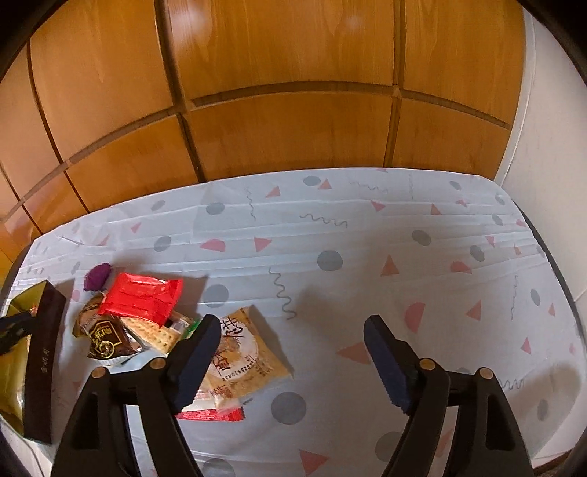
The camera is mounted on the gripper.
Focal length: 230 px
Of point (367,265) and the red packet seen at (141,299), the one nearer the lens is the red packet seen at (141,299).
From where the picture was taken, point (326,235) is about 29.2 cm away.
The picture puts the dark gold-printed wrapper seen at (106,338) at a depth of 17.4 cm.
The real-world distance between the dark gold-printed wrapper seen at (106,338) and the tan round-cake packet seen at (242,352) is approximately 16.1 cm.
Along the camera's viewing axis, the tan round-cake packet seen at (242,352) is 18.2 cm out.
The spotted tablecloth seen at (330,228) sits 29.9 cm from the camera.
